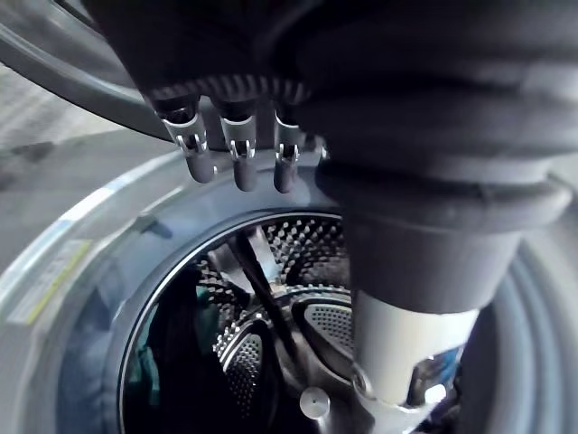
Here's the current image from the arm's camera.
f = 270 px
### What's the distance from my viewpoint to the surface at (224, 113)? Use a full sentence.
The surface at (224, 113) sits 13.1 cm from the camera.

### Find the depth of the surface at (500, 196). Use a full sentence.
The surface at (500, 196) is at a depth of 5.5 cm.

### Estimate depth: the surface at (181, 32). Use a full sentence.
The range from the camera to the surface at (181, 32) is 6.0 cm.

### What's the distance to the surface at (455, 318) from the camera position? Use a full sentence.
The camera is separated from the surface at (455, 318) by 6.7 cm.

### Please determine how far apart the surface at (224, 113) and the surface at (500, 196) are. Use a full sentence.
Going straight from the surface at (224, 113) to the surface at (500, 196) covers 11.7 cm.

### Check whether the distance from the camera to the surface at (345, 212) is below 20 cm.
Yes

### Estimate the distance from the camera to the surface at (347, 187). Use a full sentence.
The z-distance from the camera to the surface at (347, 187) is 6.4 cm.

